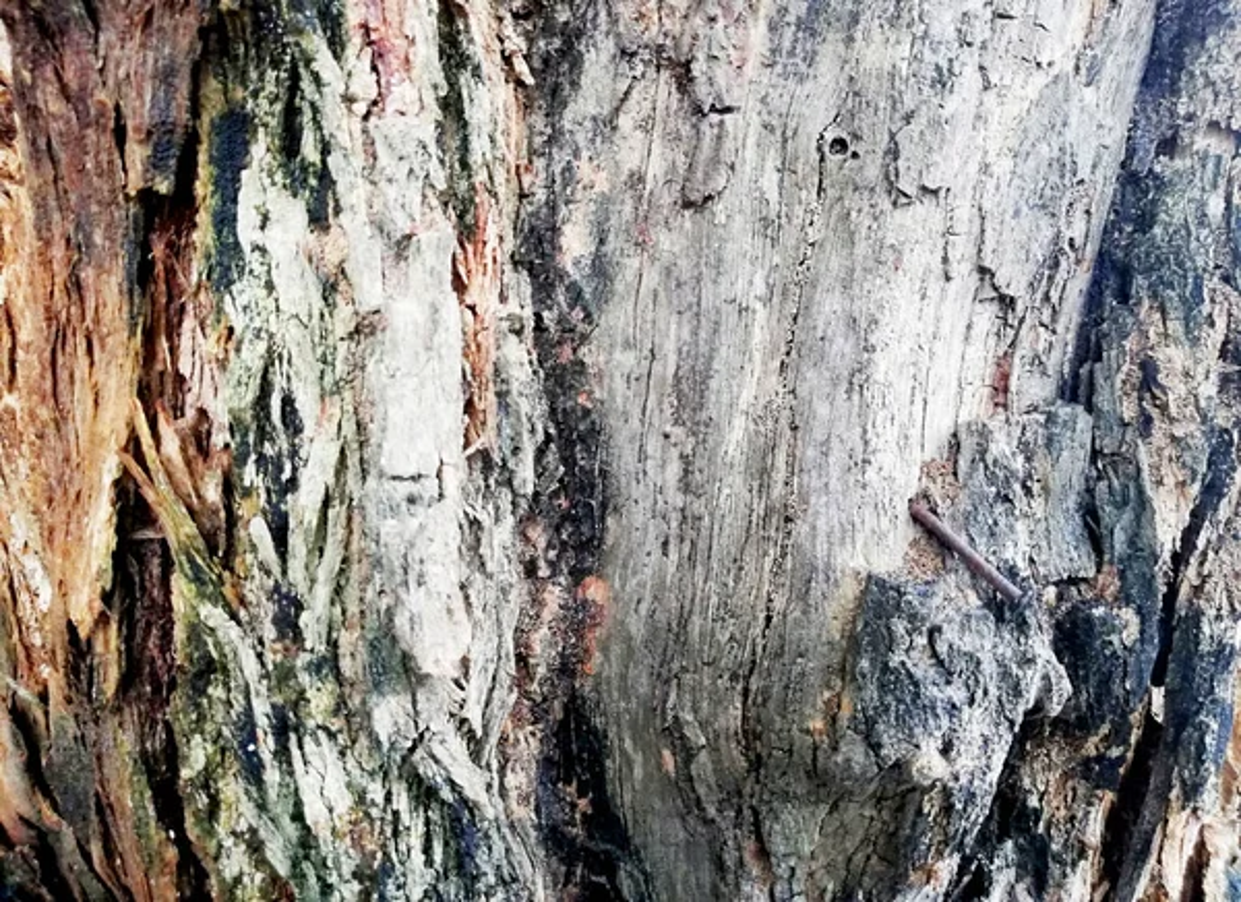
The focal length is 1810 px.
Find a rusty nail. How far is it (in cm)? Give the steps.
Location: (962, 551)
Opposite edges: (911, 503), (1018, 598)
Apparent size = √((1018 - 911)² + (598 - 503)²) = 143 px
Real size ≈ 5.5 cm
Distance from the camera = focal length · real size / apparent size = 1810 · 5.5 / 143 = 69.6 cm
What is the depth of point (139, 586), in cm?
66.3
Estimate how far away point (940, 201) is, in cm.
70.2
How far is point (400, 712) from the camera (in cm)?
64.3
